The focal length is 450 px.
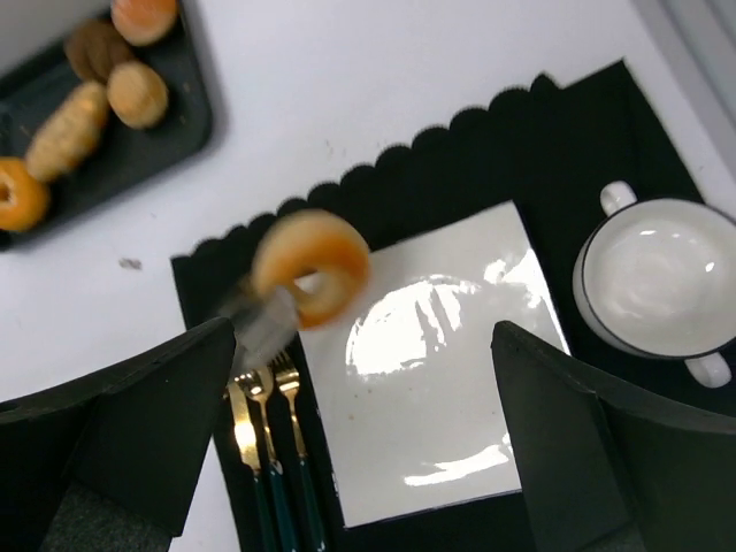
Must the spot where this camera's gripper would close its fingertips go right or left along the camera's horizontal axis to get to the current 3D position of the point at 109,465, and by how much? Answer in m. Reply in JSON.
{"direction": "left", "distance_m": 0.042}

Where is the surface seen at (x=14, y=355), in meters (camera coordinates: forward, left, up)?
(0.528, 0.431, -0.098)

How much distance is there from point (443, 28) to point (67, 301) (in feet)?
1.67

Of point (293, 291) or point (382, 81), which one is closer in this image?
point (293, 291)

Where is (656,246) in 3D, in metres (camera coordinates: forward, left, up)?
(0.320, -0.199, 0.019)

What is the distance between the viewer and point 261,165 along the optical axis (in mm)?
466

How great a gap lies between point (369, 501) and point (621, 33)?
0.44 meters

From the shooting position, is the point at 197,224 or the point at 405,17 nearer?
the point at 405,17

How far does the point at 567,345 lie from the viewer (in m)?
0.34

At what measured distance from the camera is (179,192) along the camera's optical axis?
1.618 feet

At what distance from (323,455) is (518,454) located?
0.993 ft

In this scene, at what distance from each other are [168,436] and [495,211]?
0.31 metres

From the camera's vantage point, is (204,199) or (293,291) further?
(204,199)

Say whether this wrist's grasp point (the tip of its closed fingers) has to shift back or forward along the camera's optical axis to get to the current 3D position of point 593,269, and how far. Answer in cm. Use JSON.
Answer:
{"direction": "forward", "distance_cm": 16.9}

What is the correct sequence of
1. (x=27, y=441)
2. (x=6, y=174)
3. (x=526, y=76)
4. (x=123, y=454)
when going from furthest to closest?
1. (x=6, y=174)
2. (x=526, y=76)
3. (x=123, y=454)
4. (x=27, y=441)

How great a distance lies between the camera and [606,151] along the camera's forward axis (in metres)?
0.36

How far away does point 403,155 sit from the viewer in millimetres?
417

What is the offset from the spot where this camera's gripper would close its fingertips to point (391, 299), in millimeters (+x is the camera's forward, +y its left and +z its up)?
(240, -17, -4)

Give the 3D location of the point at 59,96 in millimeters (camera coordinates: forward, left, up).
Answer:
(575, 411, 228)

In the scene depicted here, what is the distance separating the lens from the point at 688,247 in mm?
309

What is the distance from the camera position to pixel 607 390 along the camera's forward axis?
3.47 inches

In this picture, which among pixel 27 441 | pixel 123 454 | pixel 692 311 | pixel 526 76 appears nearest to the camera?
pixel 27 441

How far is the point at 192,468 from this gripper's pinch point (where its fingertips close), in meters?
0.06

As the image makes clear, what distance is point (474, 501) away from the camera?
0.35 meters

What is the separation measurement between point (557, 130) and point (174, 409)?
0.37 metres

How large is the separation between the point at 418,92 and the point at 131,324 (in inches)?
15.12

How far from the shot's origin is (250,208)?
1.513 feet
